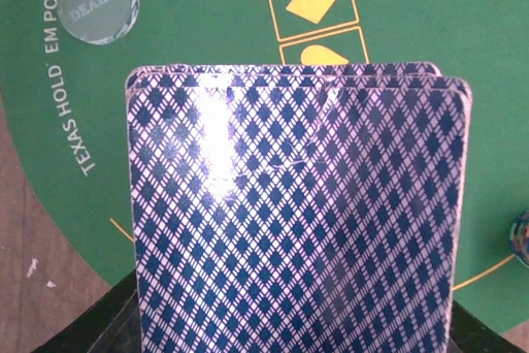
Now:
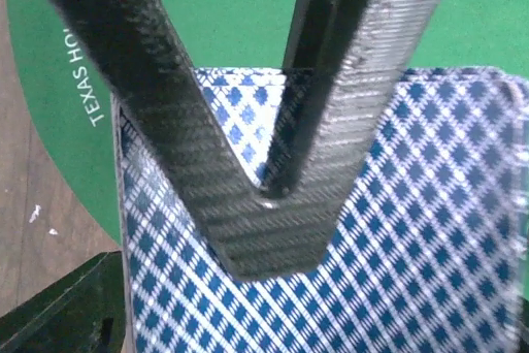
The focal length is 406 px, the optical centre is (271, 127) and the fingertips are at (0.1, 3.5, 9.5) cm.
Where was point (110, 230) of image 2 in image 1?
[108, 277]
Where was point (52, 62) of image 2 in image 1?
[42, 117]
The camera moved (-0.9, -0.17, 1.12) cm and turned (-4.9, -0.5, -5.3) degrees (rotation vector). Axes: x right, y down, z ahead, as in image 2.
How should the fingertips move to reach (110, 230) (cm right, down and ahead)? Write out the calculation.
Same point in image 1: (108, 277)
Lens distortion: small
With the camera's turn undone = (108, 277) rotated by (4.9, 0.5, 5.3) degrees = (105, 223)
Parallax in y = 223 − 230 = -7 px, too small to triangulate
Depth ≈ 28.6 cm
Right of the camera = (x − centre x) × depth / focal length = (110 − 271) × 28.6 / 406 = -11.3 cm
Down from the camera = (y − centre y) × depth / focal length = (230 − 127) × 28.6 / 406 = 7.3 cm
From the fingertips = (right, down, depth) − fingertips = (-11.3, 7.3, 28.6) − (0.1, 3.5, 9.5) = (-11.4, 3.8, 19.1) cm
Is that point where the fingertips would close? no
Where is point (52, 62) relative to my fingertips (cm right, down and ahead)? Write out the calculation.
Same point in image 1: (42, 117)
Lens distortion: small
With the camera's turn undone = (42, 117) rotated by (4.9, 0.5, 5.3) degrees = (48, 61)
Parallax in x = 48 − 52 = -4 px, too small to triangulate
Depth ≈ 28.9 cm
Right of the camera ≈ -15.8 cm
Down from the camera ≈ -4.7 cm
From the fingertips = (right, down, depth) − fingertips = (-15.8, -4.7, 28.9) − (0.1, 3.5, 9.5) = (-15.9, -8.2, 19.4) cm
Is that point where the fingertips would close? no
